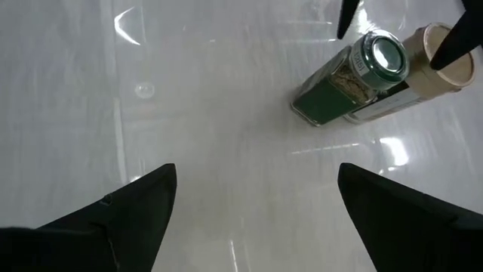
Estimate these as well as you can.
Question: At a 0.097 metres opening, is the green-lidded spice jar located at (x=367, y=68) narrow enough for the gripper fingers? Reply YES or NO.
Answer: YES.

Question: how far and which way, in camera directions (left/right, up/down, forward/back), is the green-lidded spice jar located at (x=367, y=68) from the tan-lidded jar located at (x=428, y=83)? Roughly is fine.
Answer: Left 0.06 metres, up 0.01 metres, back 0.02 metres.

